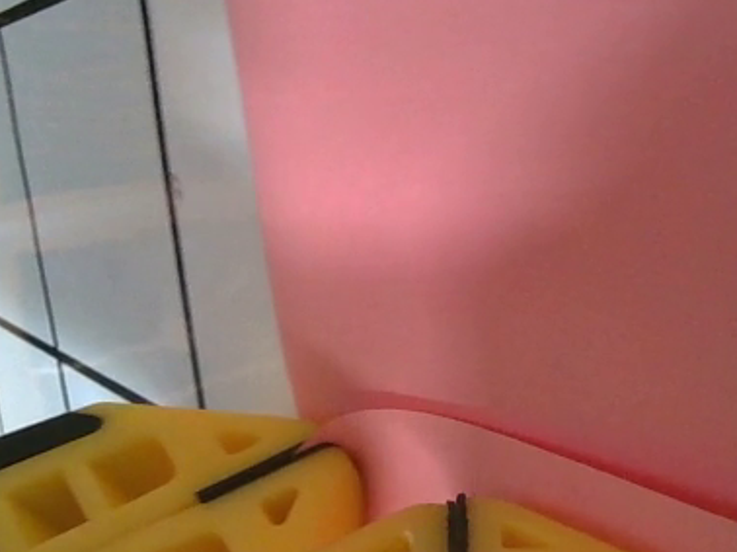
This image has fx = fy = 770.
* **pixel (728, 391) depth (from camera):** 7.2 centimeters
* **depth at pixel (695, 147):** 7.0 centimeters
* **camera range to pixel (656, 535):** 8.1 centimeters
